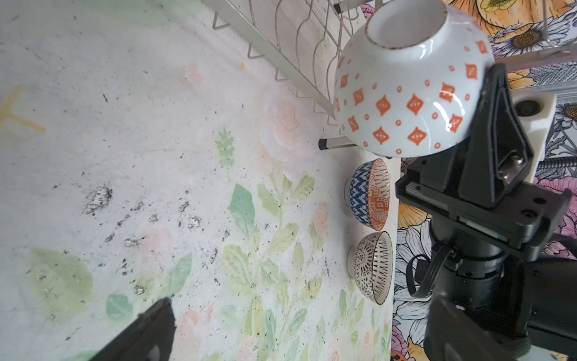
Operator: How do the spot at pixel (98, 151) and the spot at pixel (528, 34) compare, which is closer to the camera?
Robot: The spot at pixel (98, 151)
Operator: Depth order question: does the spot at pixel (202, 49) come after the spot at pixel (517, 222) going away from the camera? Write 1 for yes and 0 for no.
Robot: 1
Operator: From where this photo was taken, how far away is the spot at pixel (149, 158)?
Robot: 0.195 m
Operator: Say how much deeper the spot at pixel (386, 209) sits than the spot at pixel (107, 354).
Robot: 0.410 m
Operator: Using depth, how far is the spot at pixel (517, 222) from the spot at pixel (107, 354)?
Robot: 0.199 m
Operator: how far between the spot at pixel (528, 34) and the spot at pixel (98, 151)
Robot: 0.794 m
